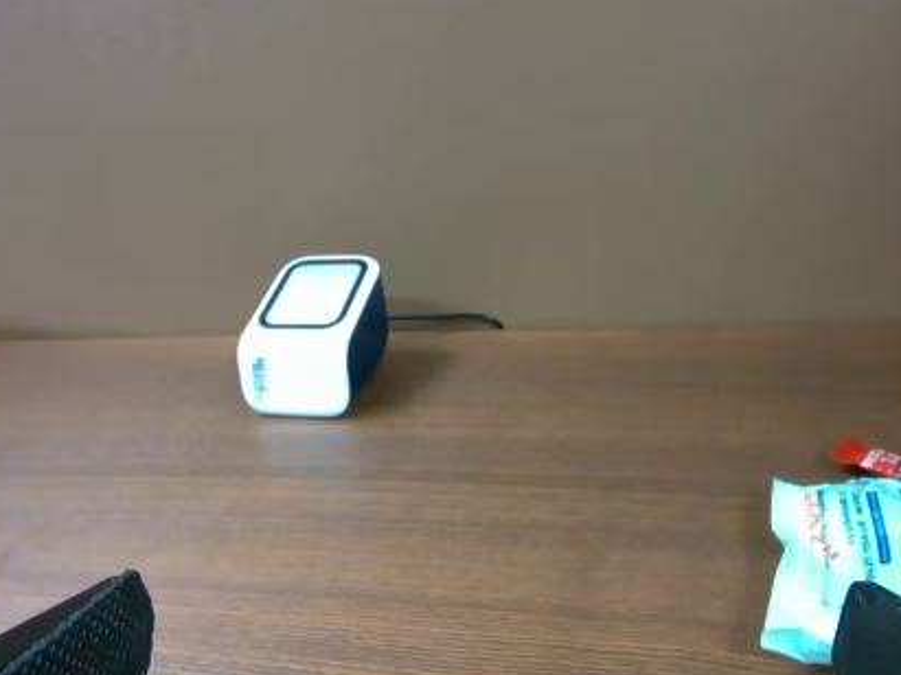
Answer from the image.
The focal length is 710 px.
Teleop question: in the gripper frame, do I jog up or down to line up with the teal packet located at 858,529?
down
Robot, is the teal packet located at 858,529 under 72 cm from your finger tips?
yes
